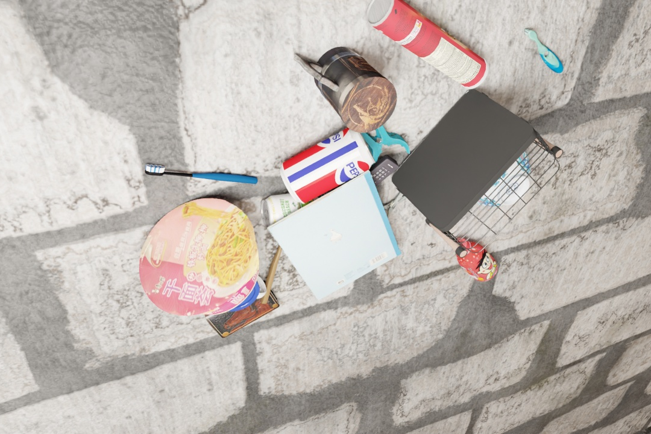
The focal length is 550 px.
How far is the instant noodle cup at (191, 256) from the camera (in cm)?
81.7
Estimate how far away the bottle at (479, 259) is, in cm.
116.5
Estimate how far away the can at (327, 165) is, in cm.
83.4
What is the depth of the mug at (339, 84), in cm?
74.6
